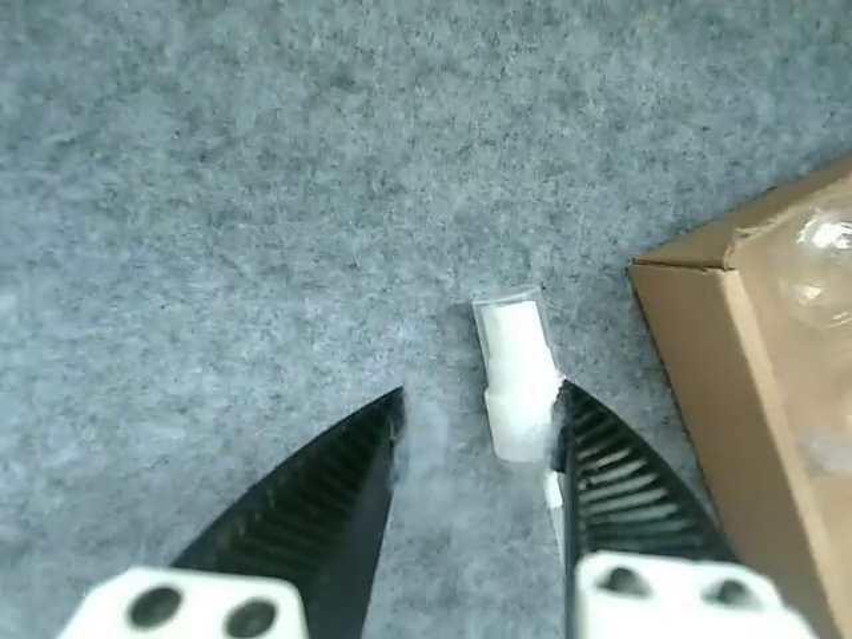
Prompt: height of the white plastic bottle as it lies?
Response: approx. 0.020 m

